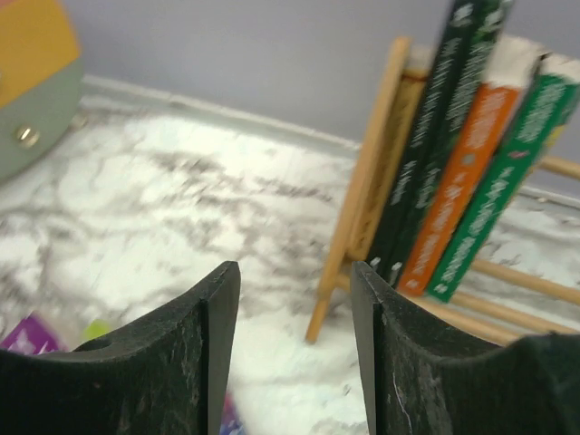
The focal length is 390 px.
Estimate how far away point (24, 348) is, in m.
0.250
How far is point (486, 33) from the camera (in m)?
0.218
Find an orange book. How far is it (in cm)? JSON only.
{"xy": [517, 53], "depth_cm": 28.1}
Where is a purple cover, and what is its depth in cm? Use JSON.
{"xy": [32, 340], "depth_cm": 25.0}
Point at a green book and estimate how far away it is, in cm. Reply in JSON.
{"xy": [565, 76], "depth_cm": 23.5}
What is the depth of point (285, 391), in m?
0.363
